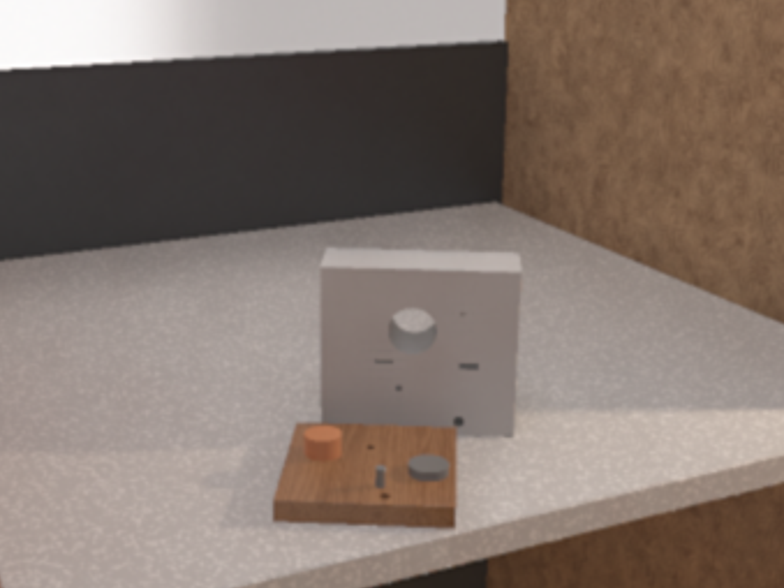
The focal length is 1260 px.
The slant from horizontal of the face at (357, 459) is 0°.
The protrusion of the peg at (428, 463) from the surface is 0.8 cm.
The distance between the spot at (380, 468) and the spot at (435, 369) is 15.3 cm.
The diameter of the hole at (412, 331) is 4.3 cm.
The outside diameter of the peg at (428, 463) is 3.3 cm.
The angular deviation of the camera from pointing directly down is 72°.
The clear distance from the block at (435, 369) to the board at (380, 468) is 2.4 cm.
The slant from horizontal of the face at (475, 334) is 90°.
